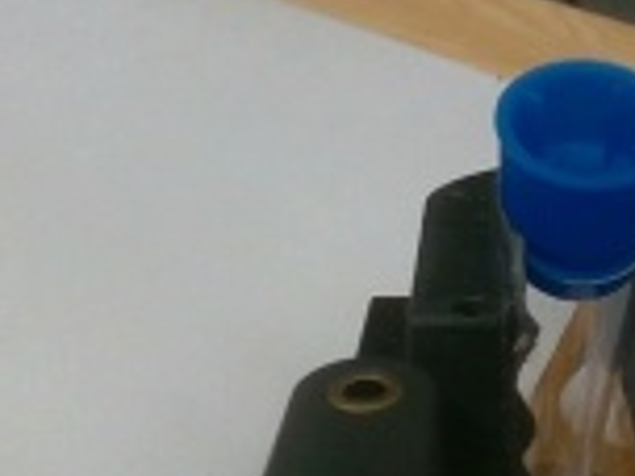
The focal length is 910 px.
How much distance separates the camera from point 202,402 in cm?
27.9

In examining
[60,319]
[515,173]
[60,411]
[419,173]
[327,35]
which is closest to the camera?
[515,173]

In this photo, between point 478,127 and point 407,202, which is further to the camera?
point 478,127

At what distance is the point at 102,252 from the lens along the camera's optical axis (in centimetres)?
33.1

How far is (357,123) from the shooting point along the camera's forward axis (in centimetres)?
36.6

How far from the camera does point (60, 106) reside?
39.7cm

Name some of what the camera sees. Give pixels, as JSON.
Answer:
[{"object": "blue cap", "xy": [591, 164]}]

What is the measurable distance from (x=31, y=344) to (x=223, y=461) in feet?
0.26

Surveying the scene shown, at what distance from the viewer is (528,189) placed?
68 mm

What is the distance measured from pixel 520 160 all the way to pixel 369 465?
2.5 cm

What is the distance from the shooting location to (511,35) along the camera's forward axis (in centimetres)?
43.4

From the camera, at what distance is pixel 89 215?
346 millimetres

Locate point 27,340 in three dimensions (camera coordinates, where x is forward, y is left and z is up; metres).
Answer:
(0.306, 0.089, -0.032)

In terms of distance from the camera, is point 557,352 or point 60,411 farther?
point 60,411

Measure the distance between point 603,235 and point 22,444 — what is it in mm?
240

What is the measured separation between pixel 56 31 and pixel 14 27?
0.068 feet

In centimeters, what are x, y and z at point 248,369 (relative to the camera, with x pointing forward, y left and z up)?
(28.5, 1.9, -4.0)

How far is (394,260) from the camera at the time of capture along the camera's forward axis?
30.8 centimetres
